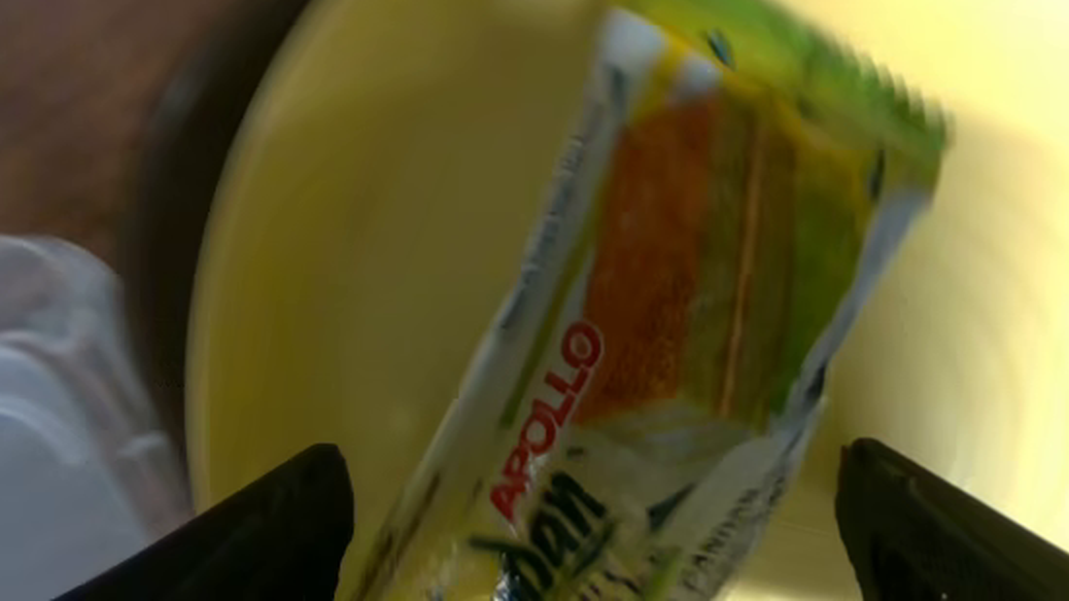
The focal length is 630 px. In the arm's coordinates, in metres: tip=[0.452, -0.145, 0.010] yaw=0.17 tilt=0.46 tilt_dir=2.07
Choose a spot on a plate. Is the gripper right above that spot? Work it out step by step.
Plate: at (1021, 360)
Where the gripper would land: (581, 475)
Error right in the image ≈ 0.066 m
Error up in the image ≈ 0.017 m
Image right, in the arm's axes = (cos(yaw), sin(yaw)) = (cos(0.17), sin(0.17)) = (0.986, 0.169)
Image up, in the arm's axes = (-sin(yaw), cos(yaw)) = (-0.169, 0.986)
Move = error right × image right + error up × image up = 0.066 × (0.986, 0.169) + 0.017 × (-0.169, 0.986) = (0.062, 0.028) m
New position = tip + move = (0.452, -0.145) + (0.062, 0.028) = (0.514, -0.117) m
Distance to move = √(0.062² + 0.028²) = 0.068 m
Lined up (within 0.02 m)? 0.068 ≥ 0.02, so no
